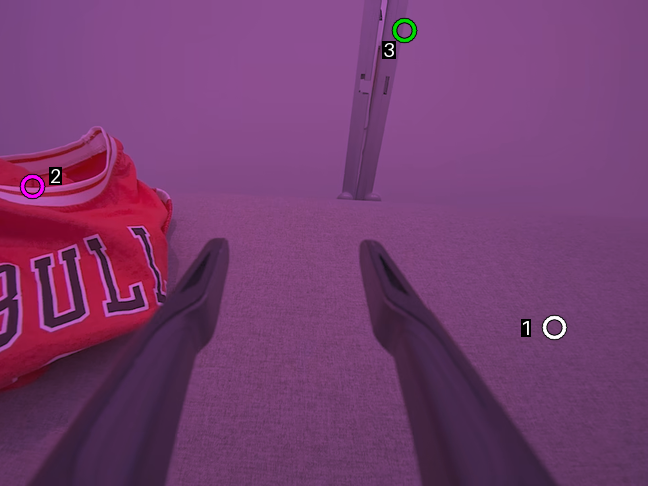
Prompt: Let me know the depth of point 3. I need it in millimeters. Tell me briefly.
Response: Depth: 626 mm.

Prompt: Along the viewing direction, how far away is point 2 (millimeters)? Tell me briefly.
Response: 212 mm or so.

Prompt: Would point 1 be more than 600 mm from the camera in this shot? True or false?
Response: false

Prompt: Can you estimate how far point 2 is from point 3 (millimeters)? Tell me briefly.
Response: roughly 661 mm

